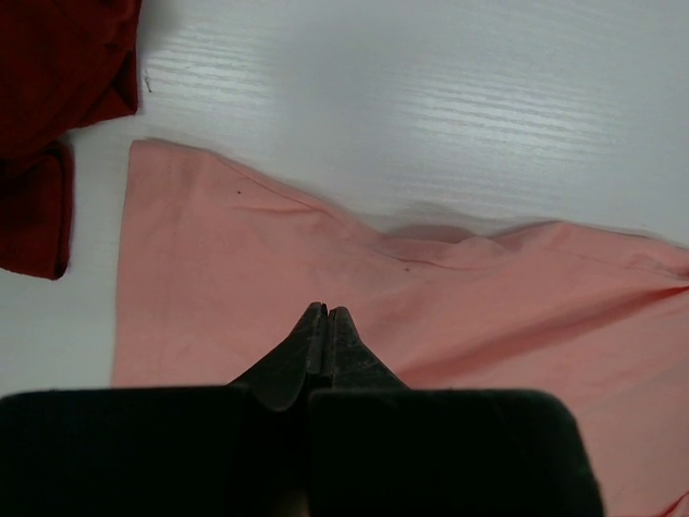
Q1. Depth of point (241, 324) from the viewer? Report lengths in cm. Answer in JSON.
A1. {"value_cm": 23.9}

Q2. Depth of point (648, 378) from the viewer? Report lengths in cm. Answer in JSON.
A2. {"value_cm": 27.8}

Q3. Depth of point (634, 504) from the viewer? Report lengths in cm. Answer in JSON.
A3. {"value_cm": 32.4}

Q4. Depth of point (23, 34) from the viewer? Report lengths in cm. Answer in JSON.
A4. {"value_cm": 14.5}

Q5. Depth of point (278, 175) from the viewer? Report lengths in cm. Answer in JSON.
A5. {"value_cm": 21.2}

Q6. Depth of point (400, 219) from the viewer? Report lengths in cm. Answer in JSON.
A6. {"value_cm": 22.5}

